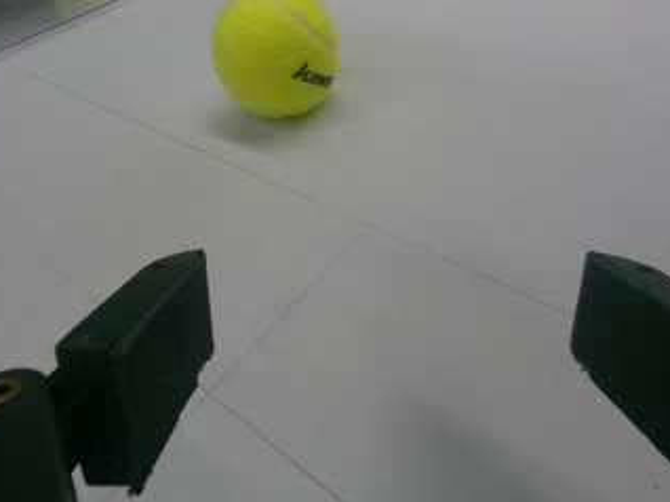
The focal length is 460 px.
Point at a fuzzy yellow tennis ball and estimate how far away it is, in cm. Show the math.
Location: (272, 34)
Edge pixels: (213, 59), (338, 59)
Span in pixels = 338 - 213 = 125 px
Real span: about 6.2 cm
Depth = focal length * real span / span in pixels = 460 * 6.2 / 125 = 22.8 cm
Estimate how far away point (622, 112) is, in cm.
23.6
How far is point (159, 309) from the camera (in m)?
0.075
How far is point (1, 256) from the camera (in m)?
0.203
